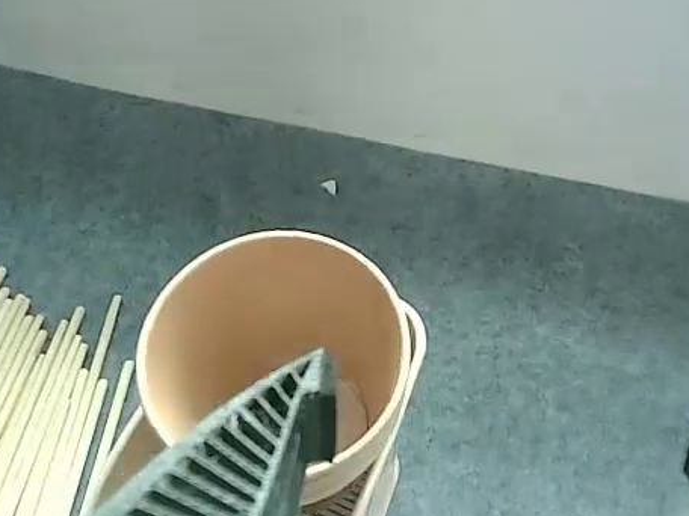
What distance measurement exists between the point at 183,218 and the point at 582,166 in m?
0.261

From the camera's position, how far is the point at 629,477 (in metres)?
0.355

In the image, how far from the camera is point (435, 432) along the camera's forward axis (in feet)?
1.209

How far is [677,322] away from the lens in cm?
39.9

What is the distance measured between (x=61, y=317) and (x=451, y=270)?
0.232m

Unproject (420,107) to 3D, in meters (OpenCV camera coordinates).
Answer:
(0.049, -0.097, 0.433)

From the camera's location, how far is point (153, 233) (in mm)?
438

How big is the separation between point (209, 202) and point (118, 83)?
0.127 meters

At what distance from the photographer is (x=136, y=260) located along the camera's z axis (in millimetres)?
428

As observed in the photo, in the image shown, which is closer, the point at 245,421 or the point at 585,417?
the point at 245,421

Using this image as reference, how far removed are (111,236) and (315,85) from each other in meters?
0.161

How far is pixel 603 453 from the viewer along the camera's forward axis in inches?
14.24

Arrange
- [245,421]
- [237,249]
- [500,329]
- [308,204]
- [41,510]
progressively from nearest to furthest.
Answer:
1. [245,421]
2. [237,249]
3. [41,510]
4. [500,329]
5. [308,204]

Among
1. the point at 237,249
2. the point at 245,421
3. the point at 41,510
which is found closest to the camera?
the point at 245,421

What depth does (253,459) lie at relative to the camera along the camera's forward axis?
0.100 meters

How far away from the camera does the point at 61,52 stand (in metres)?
0.487

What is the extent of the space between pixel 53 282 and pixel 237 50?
0.597 ft

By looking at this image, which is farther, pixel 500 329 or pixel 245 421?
pixel 500 329

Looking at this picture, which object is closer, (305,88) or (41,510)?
(41,510)

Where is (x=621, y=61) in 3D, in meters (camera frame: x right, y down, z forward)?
(0.150, -0.107, 0.359)

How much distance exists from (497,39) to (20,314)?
316 millimetres

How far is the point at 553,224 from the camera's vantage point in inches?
17.14

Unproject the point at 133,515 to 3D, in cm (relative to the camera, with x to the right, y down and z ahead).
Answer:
(-2.6, 3.2, 8.8)
